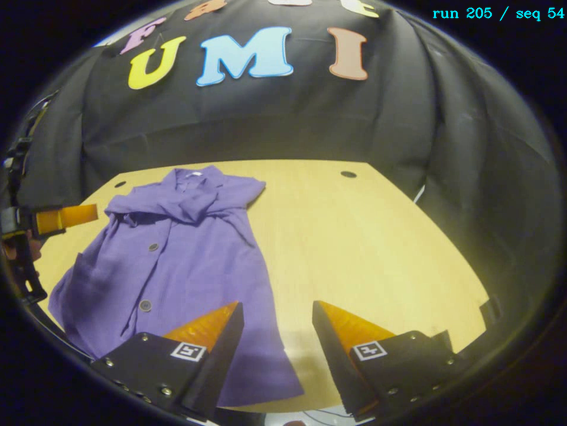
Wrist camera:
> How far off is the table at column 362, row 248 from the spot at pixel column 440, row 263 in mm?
about 167mm
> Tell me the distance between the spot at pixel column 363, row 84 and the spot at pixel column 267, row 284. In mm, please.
about 742mm
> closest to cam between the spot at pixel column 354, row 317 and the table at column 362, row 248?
the spot at pixel column 354, row 317
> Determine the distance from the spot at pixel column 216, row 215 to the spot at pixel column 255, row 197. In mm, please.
about 106mm
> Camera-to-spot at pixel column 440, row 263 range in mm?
about 249mm
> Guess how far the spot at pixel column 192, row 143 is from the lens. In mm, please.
about 625mm
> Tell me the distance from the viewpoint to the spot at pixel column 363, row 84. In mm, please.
about 484mm
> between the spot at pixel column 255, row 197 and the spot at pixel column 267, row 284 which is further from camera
the spot at pixel column 255, row 197
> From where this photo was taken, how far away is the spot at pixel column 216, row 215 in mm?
about 343mm
